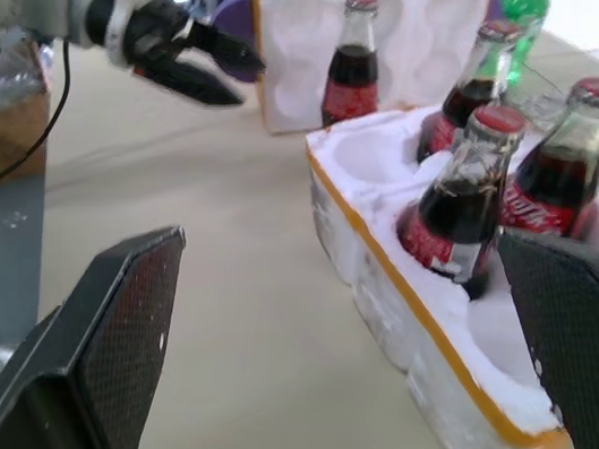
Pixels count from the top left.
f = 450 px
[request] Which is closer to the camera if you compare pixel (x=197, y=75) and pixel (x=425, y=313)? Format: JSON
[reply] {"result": "pixel (x=425, y=313)"}
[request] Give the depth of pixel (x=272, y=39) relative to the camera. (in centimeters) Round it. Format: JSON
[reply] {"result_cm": 45}
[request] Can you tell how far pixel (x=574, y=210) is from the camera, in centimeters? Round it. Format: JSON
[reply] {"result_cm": 27}
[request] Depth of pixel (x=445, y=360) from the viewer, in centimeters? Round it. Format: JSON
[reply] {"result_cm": 24}
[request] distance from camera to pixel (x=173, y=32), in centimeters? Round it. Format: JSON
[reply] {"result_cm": 35}
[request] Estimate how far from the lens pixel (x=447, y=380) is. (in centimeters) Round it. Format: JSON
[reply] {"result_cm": 24}
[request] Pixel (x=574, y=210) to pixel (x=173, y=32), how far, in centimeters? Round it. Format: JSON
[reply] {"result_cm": 31}
